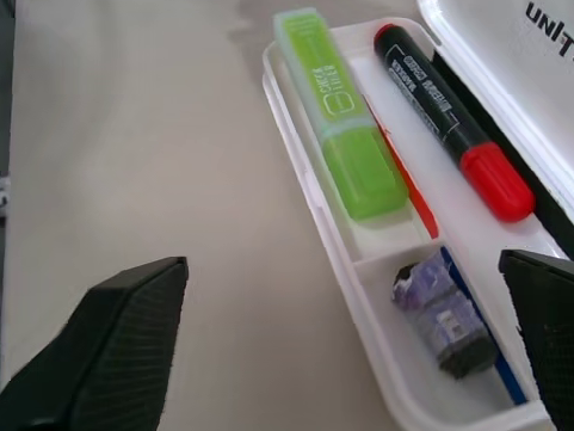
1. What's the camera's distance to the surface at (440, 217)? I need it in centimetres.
18.9 cm
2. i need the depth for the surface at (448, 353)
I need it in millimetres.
146 mm
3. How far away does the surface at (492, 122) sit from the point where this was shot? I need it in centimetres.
20.4 cm
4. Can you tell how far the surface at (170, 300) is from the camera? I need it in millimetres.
91 mm
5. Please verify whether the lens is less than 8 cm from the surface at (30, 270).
No
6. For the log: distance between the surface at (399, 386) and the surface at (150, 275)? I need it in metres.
0.093 m
